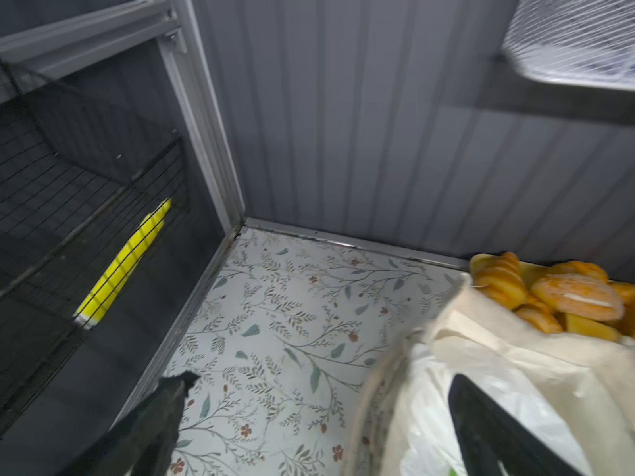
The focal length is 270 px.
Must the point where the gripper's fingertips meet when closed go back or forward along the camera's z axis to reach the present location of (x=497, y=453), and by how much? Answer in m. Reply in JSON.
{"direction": "back", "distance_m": 0.024}

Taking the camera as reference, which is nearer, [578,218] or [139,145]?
[139,145]

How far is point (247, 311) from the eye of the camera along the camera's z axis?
48.0 centimetres

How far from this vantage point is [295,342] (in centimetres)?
44.5

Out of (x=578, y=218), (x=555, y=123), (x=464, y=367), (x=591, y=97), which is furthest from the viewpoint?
(x=578, y=218)

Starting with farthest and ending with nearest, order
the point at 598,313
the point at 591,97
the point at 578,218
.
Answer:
the point at 578,218 > the point at 598,313 > the point at 591,97

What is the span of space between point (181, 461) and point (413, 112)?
55.6 cm

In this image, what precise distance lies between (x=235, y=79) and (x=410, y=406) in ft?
1.55

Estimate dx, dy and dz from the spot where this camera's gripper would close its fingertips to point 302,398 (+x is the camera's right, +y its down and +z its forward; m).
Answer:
(-0.020, 0.170, 0.298)

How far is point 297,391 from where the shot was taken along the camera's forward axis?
39.7cm

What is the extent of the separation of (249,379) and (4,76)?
16.13 inches

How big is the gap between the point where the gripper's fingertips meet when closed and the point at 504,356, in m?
0.19

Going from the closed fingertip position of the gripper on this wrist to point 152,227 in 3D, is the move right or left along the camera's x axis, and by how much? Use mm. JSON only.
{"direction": "left", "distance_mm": 140}

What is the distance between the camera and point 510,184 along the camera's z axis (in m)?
0.44

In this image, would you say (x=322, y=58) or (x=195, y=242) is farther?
(x=195, y=242)

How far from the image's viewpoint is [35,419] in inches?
11.75

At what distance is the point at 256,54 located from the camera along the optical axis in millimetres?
401

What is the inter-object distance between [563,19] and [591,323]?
0.39 meters

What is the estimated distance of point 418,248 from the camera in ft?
1.94

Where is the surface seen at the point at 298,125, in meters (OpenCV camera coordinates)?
(-0.033, -0.183, 0.462)

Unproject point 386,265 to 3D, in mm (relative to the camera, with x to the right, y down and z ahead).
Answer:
(140, 53, 542)

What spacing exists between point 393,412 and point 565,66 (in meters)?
0.28

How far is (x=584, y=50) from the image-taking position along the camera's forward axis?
225 millimetres

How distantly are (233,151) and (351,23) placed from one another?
300 millimetres

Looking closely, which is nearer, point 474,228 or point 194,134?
point 194,134

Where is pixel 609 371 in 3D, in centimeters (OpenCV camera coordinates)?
(20.6, 8.8, 19.0)

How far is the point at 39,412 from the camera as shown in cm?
30.1
